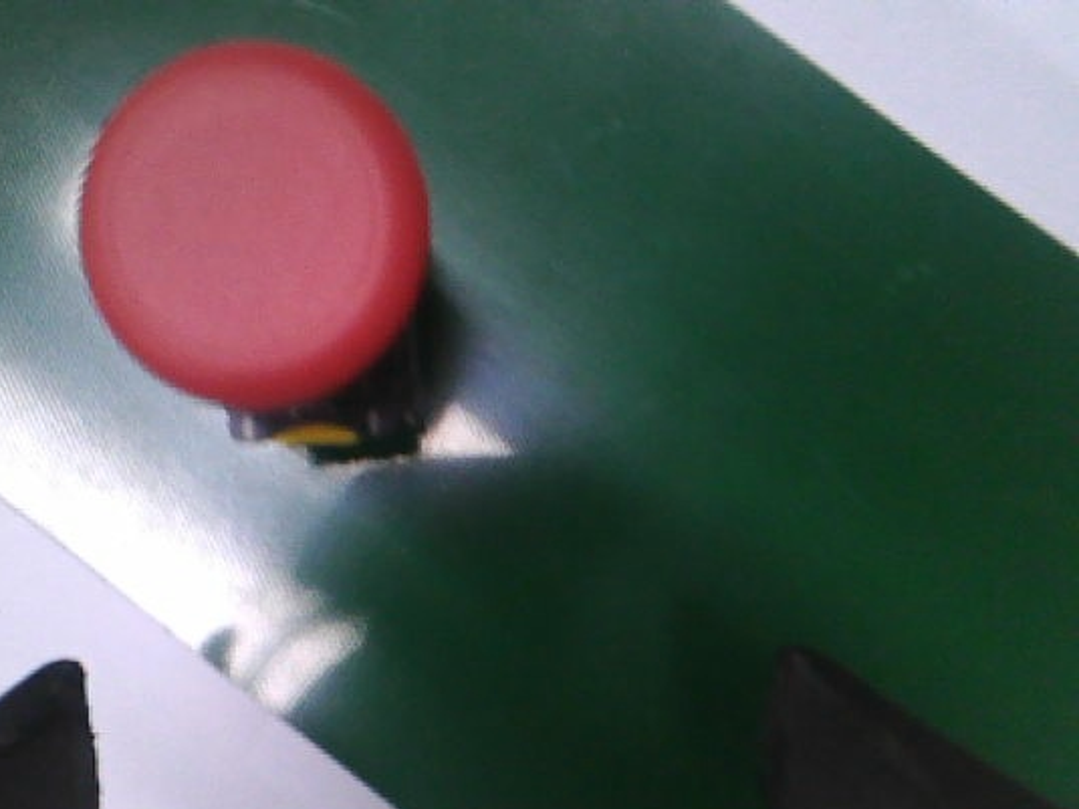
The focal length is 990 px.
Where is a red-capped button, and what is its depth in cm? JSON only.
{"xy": [257, 202], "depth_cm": 9.6}
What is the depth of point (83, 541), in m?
0.180
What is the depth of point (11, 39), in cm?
18.3
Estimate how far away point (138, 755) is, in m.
0.252
